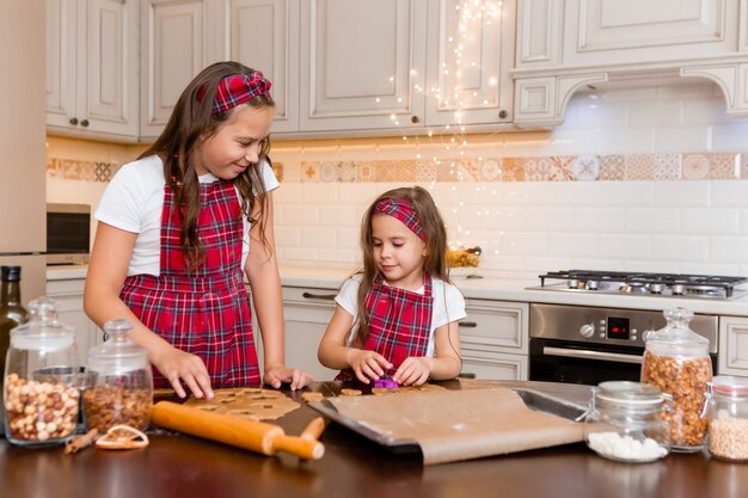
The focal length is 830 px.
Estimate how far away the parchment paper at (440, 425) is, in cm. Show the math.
Opposite edges: (327, 401), (586, 428)
Actual span ≈ 36.7 cm
Span in the image = √((586 - 327)² + (428 - 401)²) = 260 px
Distance from the camera = focal length × actual span / span in the image = 830 × 36.7 / 260 = 117.2 cm
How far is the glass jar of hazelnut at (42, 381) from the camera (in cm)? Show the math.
Opposite edges: (42, 299), (42, 445)
Actual span ≈ 19.6 cm
Span in the image = 445 - 299 = 146 px
Distance from the camera = focal length × actual span / span in the image = 830 × 19.6 / 146 = 111.4 cm
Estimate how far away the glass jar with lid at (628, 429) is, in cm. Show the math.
Opposite edges: (587, 418), (669, 418)
Actual span ≈ 11.2 cm
Span in the image = 669 - 587 = 82 px
Distance from the camera = focal length × actual span / span in the image = 830 × 11.2 / 82 = 113.4 cm
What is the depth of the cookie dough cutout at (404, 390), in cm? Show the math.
Opposite edges: (371, 392), (443, 386)
Actual span ≈ 13.2 cm
Span in the image = √((443 - 371)² + (392 - 386)²) = 72 px
Distance from the camera = focal length × actual span / span in the image = 830 × 13.2 / 72 = 152.2 cm
